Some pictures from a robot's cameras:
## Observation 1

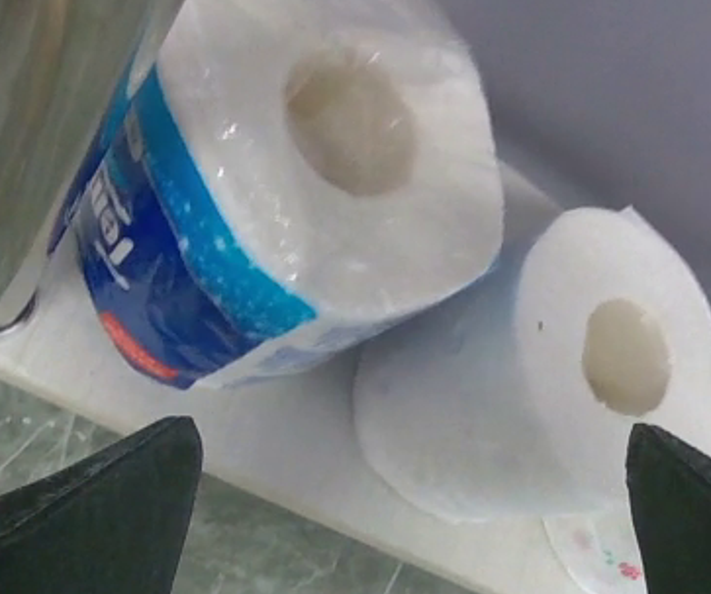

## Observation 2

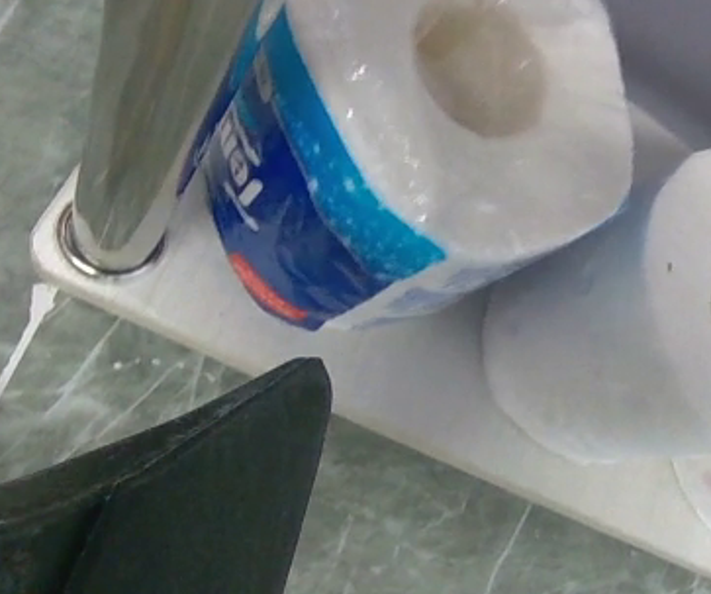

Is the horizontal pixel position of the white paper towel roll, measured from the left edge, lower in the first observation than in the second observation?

Yes.

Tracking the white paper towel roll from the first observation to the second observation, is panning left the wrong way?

Yes.

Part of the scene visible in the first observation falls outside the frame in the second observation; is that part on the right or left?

Right.

